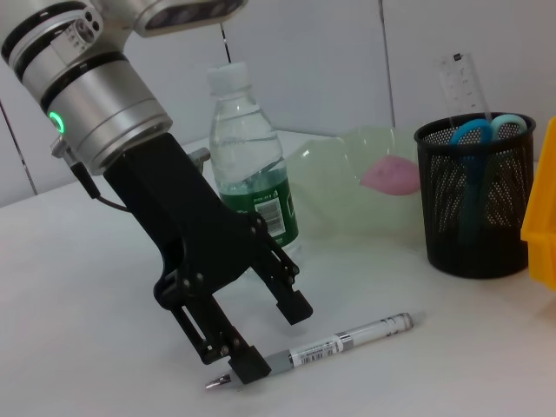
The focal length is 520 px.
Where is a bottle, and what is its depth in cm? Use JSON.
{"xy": [246, 148], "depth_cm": 40.6}
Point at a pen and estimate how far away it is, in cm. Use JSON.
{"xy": [284, 360], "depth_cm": 32.9}
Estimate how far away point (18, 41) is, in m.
0.281
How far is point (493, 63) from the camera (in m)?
0.588
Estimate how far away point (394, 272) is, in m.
0.420
